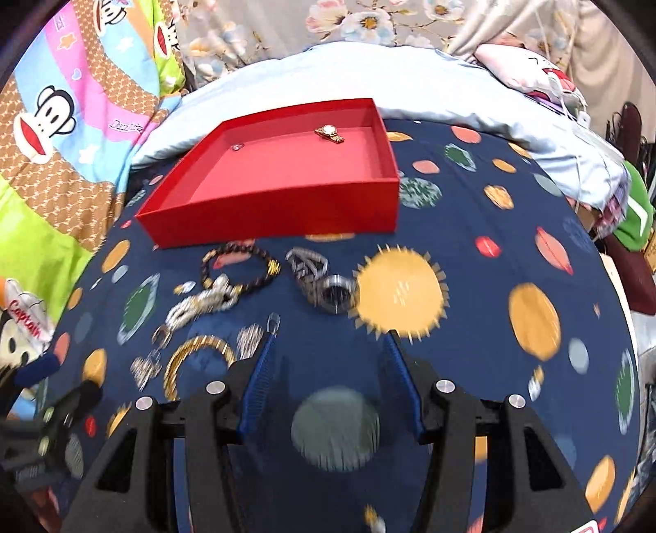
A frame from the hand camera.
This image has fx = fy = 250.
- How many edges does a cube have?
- A cube has twelve edges.
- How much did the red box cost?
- Can't tell from the photo.
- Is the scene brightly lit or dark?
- The scene is brightly lit.
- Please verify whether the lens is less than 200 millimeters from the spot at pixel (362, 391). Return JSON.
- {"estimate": true}
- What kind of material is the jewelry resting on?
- Fabric
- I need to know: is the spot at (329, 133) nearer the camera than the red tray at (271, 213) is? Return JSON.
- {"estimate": false}
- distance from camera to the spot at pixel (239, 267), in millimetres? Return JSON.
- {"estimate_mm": 197}
